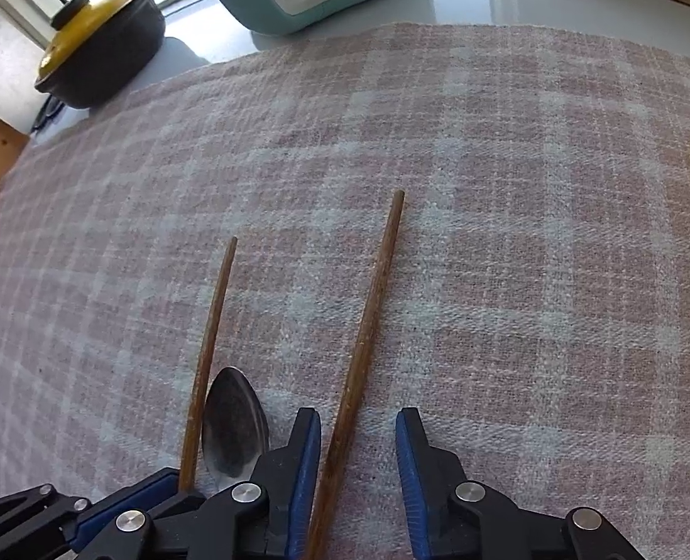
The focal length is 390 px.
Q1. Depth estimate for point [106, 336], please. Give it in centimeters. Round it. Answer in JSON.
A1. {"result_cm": 18}

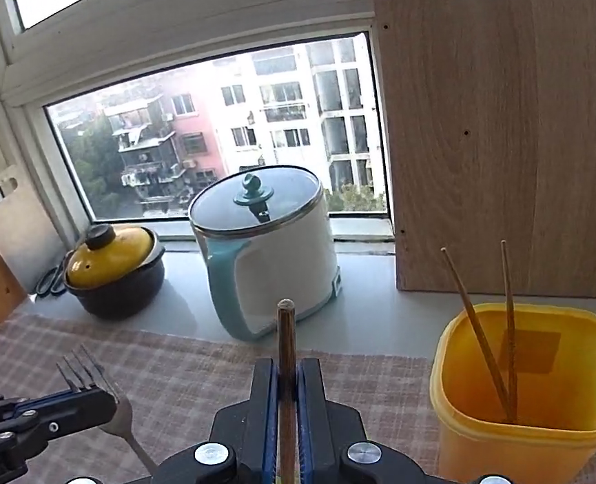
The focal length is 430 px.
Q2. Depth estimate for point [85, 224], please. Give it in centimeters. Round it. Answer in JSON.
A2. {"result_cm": 84}

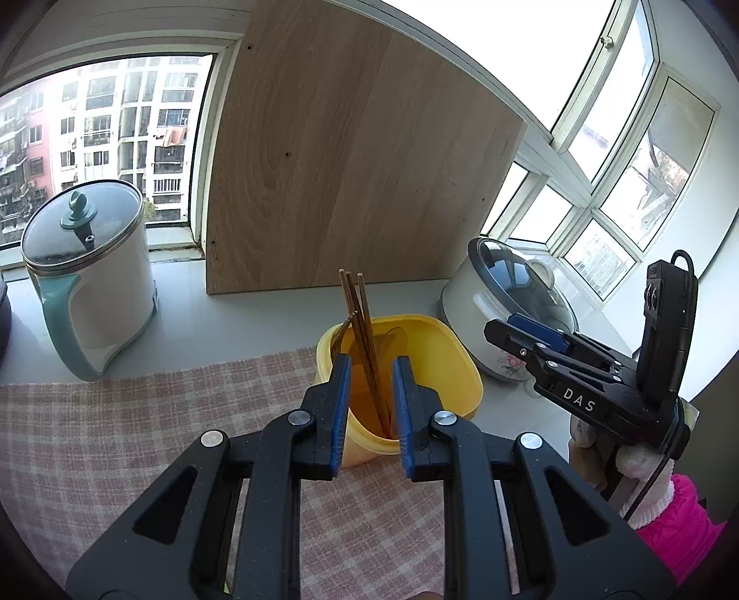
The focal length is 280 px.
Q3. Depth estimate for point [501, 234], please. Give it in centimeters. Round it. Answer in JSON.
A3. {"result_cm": 90}

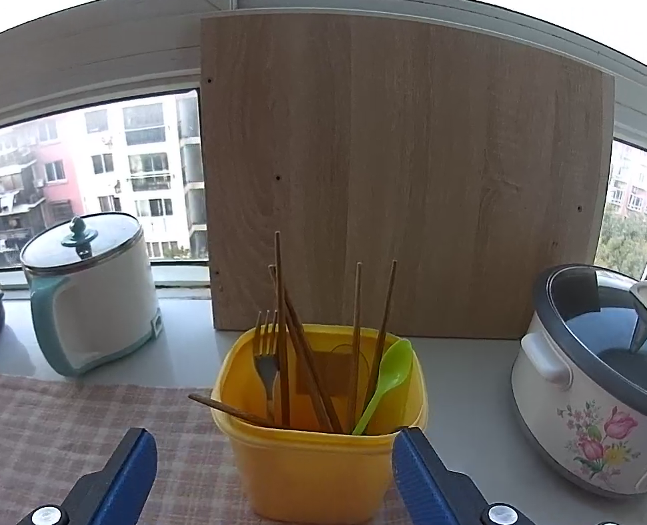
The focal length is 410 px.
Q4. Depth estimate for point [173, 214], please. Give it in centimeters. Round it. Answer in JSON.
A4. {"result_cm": 62}

